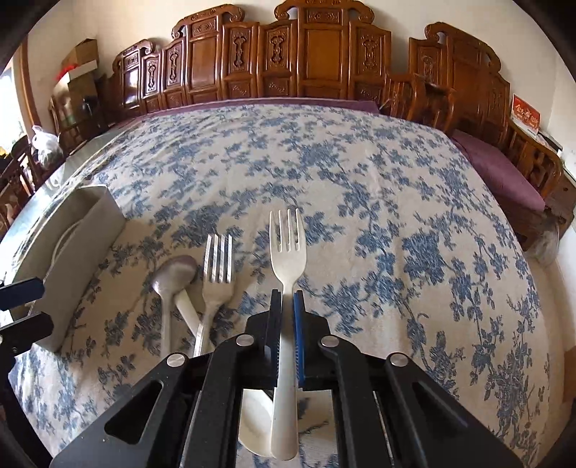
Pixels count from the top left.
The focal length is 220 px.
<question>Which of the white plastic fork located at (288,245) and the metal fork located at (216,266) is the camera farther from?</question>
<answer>metal fork</answer>
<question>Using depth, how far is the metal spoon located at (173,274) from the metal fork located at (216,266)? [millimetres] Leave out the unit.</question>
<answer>40</answer>
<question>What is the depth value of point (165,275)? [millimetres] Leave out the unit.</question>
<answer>171</answer>
